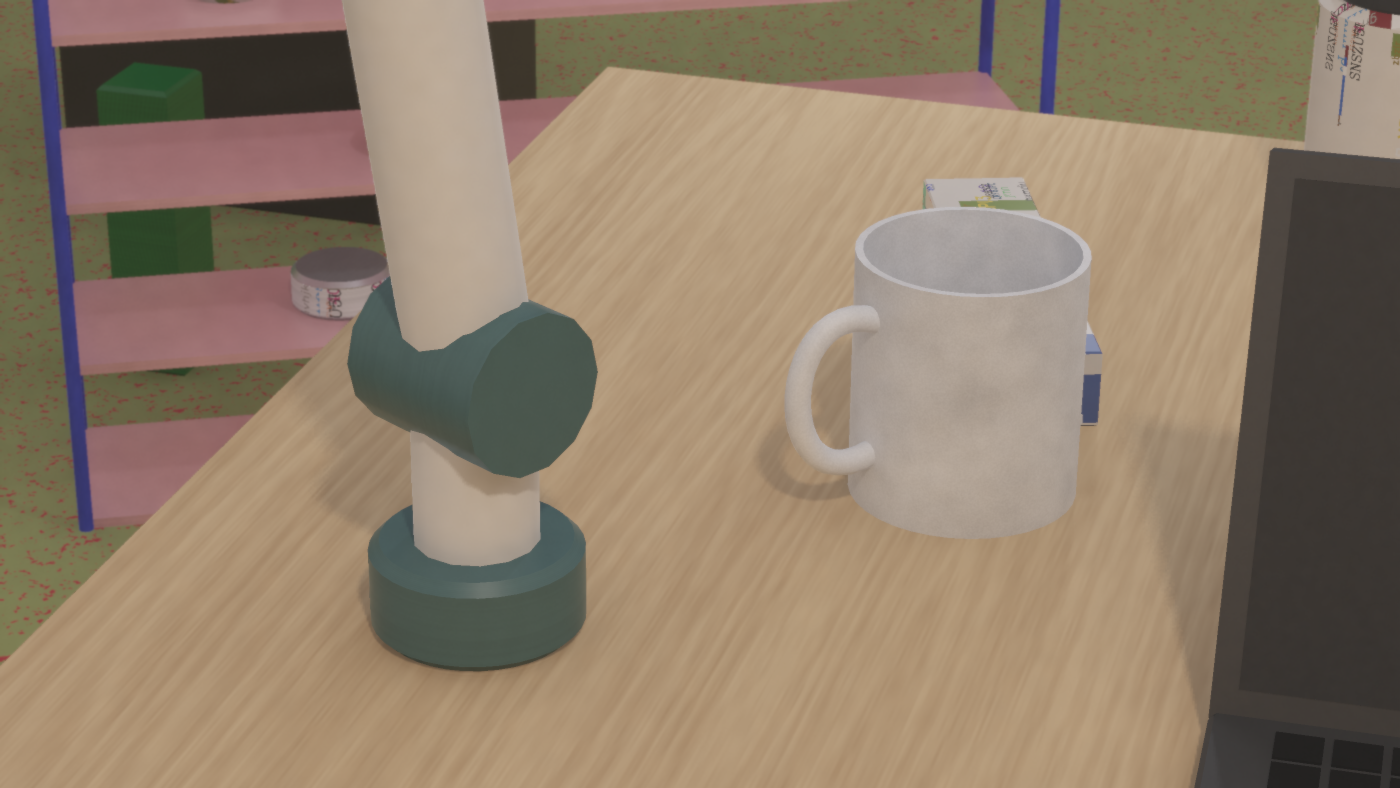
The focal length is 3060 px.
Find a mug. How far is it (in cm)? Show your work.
Pixel: (957, 372)
Edges: (924, 533), (946, 207)
Apparent size = sqrt((946 - 924)^2 + (533 - 207)^2) = 327 px
Actual size: about 13.0 cm
Distance = focal length * actual size / apparent size = 3060 * 13.0 / 327 = 121.7 cm
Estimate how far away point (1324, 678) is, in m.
1.011
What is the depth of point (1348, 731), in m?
1.011
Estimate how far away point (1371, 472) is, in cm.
100.0
